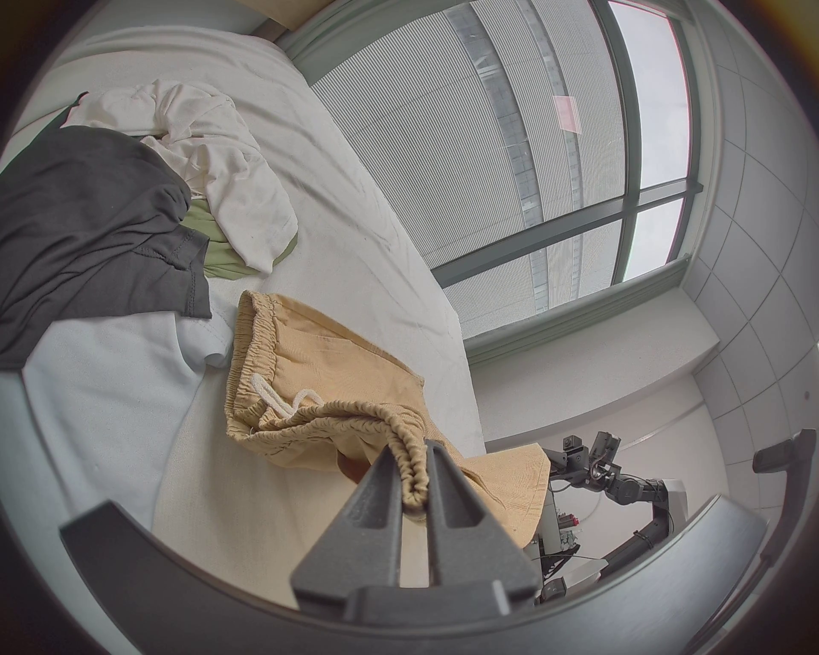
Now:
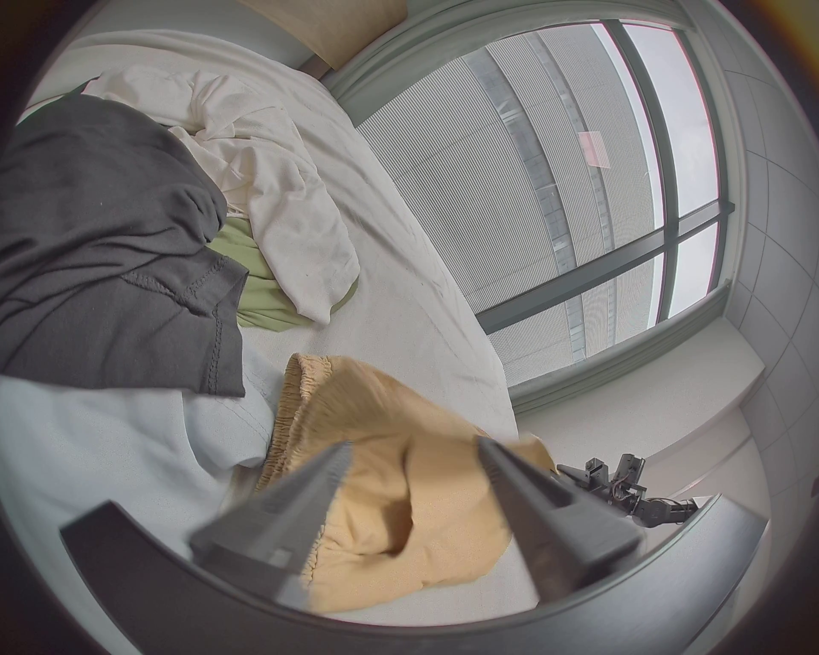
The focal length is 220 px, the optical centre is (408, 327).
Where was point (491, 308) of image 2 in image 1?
[447, 263]
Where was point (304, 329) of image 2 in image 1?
[252, 277]
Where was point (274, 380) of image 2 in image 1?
[231, 311]
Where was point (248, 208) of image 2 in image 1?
[205, 191]
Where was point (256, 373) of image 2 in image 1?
[218, 307]
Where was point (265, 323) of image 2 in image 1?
[224, 274]
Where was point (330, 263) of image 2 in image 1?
[271, 226]
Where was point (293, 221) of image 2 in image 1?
[240, 196]
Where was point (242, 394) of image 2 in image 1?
[210, 317]
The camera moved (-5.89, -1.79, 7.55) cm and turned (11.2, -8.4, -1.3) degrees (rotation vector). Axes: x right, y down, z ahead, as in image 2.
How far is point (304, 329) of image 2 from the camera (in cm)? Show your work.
In image 1: (252, 277)
Lens distortion: too large to triangulate
Depth ≈ 19.5 cm
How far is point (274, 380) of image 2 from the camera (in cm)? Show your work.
In image 1: (231, 311)
Lens distortion: too large to triangulate
Depth ≈ 14.1 cm
